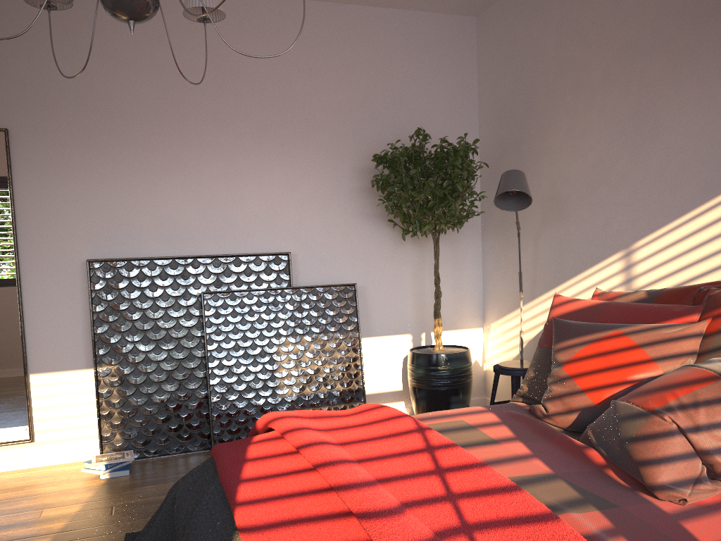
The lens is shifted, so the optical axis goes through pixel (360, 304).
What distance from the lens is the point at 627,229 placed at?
130 inches

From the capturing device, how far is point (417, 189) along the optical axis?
3990 mm

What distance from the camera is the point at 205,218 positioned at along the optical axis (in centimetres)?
403

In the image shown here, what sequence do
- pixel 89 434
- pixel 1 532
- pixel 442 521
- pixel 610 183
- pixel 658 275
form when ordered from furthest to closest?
1. pixel 89 434
2. pixel 610 183
3. pixel 658 275
4. pixel 1 532
5. pixel 442 521

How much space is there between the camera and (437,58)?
450 centimetres

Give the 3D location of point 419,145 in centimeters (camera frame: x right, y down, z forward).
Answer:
(38, -103, 405)

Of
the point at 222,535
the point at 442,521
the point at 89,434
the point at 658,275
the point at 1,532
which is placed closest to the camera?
the point at 442,521

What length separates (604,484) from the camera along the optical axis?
1.79 m

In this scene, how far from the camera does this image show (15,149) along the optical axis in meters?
3.65

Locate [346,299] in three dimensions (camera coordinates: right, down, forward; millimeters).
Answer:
(-92, -39, 4198)

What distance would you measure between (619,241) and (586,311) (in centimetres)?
76

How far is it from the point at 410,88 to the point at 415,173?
0.80m

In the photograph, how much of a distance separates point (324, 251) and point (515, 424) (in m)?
2.28

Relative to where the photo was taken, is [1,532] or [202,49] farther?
[202,49]

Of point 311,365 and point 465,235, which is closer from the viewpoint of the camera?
point 311,365

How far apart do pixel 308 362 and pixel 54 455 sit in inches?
64.6

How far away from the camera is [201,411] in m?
3.96

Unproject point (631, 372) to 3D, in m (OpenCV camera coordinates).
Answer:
(1.01, 0.25, 2.31)

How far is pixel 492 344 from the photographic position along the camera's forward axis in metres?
4.65

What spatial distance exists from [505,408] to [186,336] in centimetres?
218

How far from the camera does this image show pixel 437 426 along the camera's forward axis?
7.55 ft

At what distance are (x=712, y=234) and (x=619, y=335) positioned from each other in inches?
30.8
